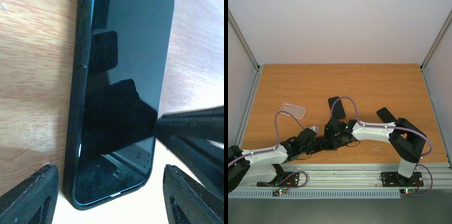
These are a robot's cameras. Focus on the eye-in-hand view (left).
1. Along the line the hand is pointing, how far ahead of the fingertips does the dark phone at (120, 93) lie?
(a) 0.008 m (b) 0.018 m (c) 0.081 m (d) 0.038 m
d
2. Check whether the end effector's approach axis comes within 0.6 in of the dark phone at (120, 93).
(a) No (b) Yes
a
